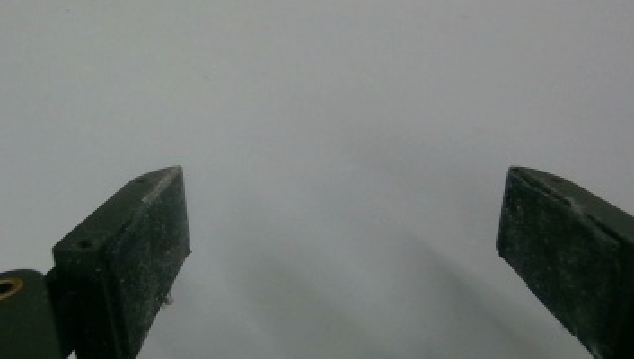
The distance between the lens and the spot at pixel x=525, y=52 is 16.9 cm.
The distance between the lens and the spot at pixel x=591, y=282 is 7.2 cm.
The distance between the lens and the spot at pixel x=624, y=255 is 6.6 cm.
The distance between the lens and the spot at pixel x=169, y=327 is 11.6 cm.
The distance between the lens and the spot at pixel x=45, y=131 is 16.2 cm.
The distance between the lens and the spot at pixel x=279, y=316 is 11.6 cm.
